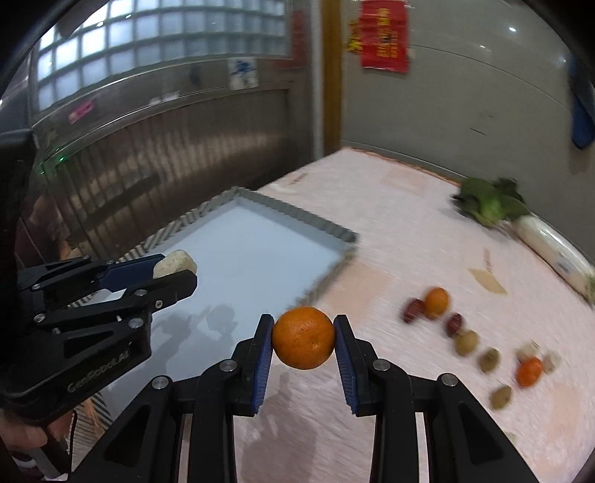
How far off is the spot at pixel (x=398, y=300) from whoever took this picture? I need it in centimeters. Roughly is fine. 23 cm.
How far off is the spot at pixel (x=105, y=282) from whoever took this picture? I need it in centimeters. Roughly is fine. 11 cm.
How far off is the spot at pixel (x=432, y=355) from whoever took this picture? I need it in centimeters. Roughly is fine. 18 cm.
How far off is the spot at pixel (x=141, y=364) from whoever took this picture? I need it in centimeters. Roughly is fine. 18 cm.
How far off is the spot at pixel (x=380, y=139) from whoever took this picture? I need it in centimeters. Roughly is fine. 67 cm.
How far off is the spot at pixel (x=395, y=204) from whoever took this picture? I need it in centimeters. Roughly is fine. 38 cm.
